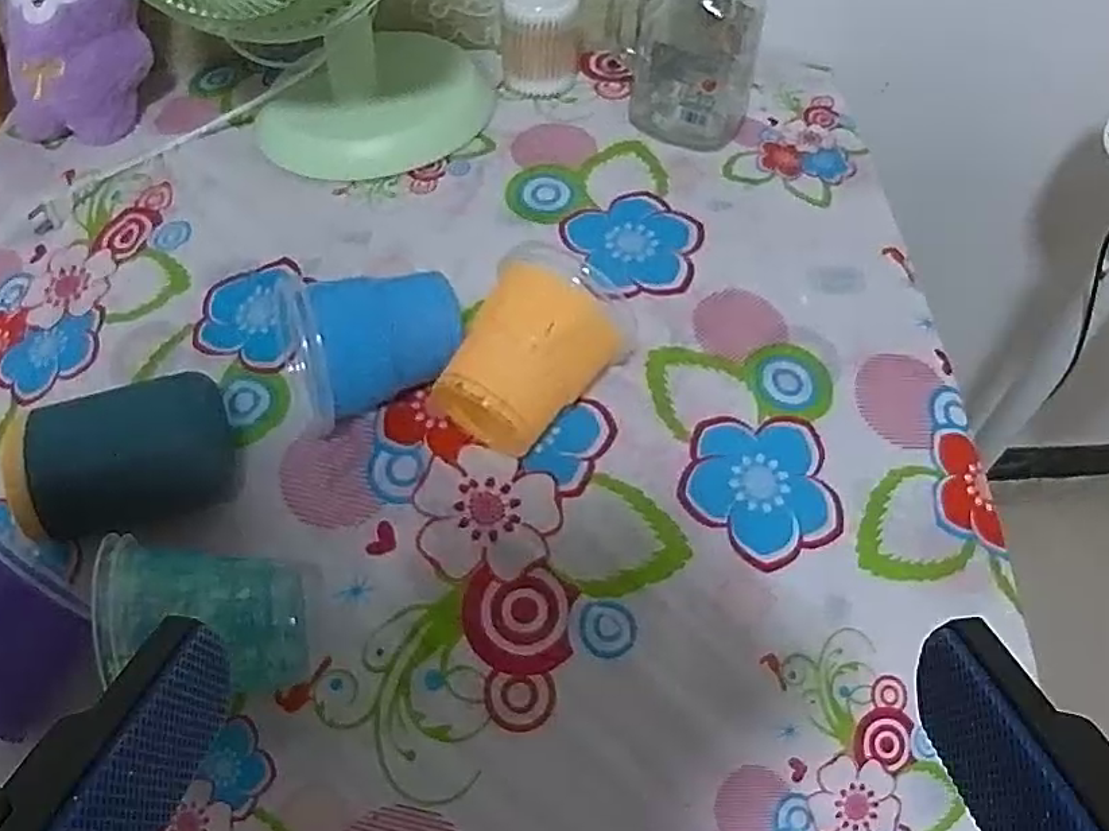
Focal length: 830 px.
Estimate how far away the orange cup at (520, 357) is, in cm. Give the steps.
Actual size ~ 6.3 cm
Edge pixels: (466, 326), (585, 394)
Size in pixels = sqrt((585 - 466)**2 + (394 - 326)**2) = 137 px
Distance = focal length * actual size / size in pixels = 830 * 6.3 / 137 = 38.2 cm
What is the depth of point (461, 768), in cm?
30.8
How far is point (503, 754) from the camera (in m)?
0.312
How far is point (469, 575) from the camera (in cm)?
36.1
